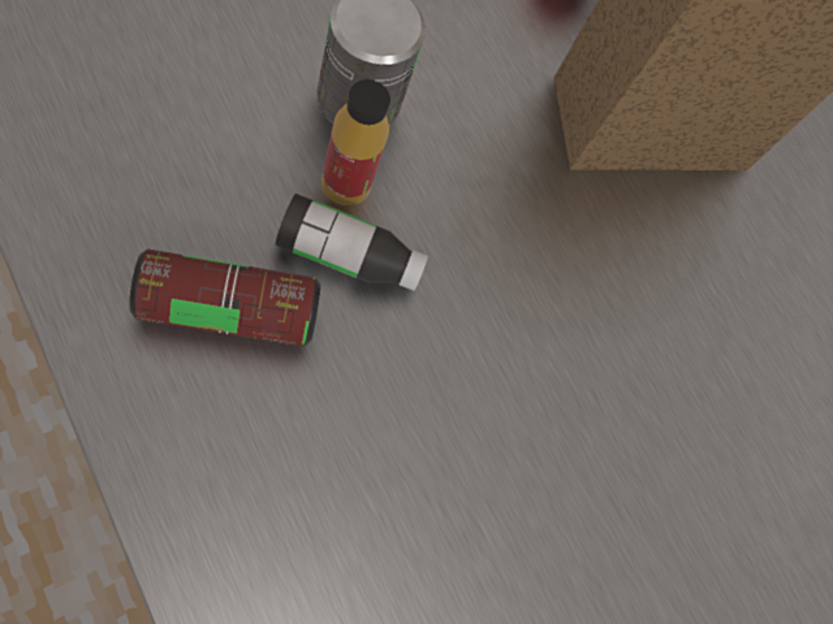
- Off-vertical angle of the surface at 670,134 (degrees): 0
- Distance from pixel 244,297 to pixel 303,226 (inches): 3
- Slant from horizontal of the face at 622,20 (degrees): 90
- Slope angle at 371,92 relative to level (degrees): 0
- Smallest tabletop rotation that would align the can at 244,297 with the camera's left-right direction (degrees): 6
